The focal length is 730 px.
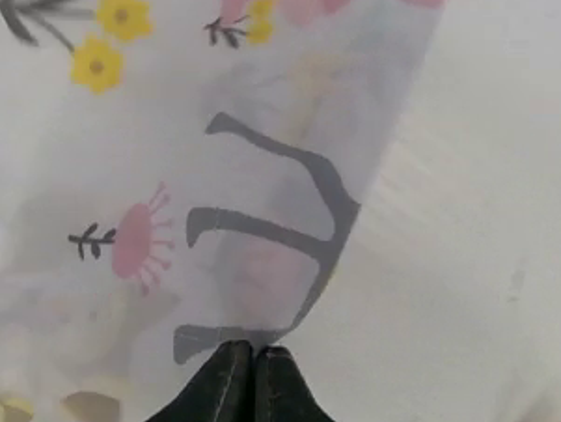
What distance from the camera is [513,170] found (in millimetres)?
248

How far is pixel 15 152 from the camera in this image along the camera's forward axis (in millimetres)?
208

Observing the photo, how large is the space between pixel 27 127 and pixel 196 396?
0.418 feet

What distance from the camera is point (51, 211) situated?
0.700ft

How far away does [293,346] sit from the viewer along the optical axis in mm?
255

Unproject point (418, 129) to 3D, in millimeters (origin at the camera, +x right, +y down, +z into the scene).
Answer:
(46, -27, 245)

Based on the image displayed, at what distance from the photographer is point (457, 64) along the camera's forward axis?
242 millimetres

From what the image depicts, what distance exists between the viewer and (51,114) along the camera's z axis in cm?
20.9

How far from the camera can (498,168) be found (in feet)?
0.814

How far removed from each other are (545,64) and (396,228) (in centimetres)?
7.2

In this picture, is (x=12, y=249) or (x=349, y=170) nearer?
(x=12, y=249)

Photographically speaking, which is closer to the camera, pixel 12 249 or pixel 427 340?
pixel 12 249

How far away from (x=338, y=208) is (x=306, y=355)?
2.20 inches

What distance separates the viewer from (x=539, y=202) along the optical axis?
0.250 m

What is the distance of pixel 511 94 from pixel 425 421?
0.389 ft

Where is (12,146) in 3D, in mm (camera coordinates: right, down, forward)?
(-76, -18, 208)

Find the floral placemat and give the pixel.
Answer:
[69, 96]
